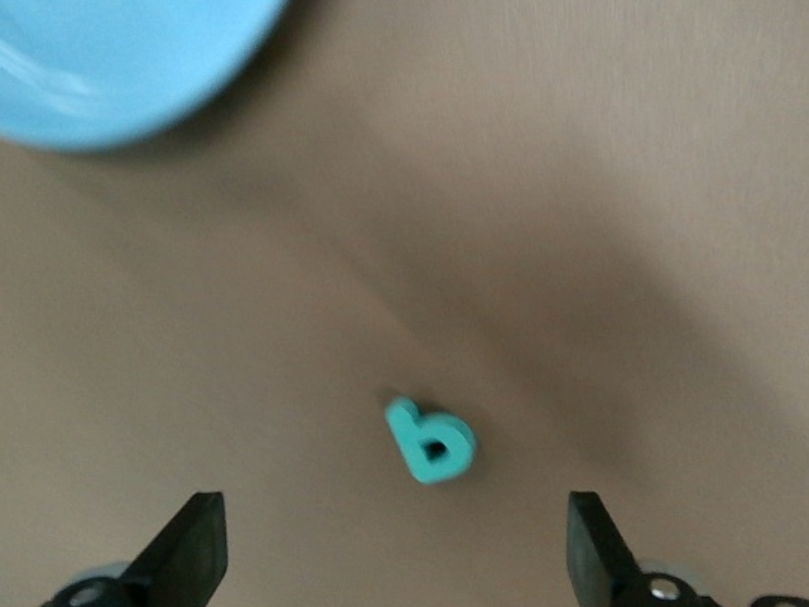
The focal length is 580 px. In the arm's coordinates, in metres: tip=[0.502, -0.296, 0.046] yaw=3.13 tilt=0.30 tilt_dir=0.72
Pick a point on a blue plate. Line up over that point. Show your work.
Blue plate: pixel (98, 30)
Going straight down, the gripper lands at: (433, 425)
Error right in the image ≈ -0.116 m
Error up in the image ≈ 0.136 m
Image right, in the arm's axes = (cos(yaw), sin(yaw)) = (cos(3.13), sin(3.13)) = (-1.000, 0.012)
Image up, in the arm's axes = (-sin(yaw), cos(yaw)) = (-0.012, -1.000)
Move = error right × image right + error up × image up = -0.116 × (-1.000, 0.012) + 0.136 × (-0.012, -1.000) = (0.114, -0.137) m
New position = tip + move = (0.502, -0.296) + (0.114, -0.137) = (0.616, -0.433) m
Length of the move = √(0.114² + (-0.137)²) = 0.178 m
Lined up already (within 0.02 m)? 0.178 ≥ 0.02, so no
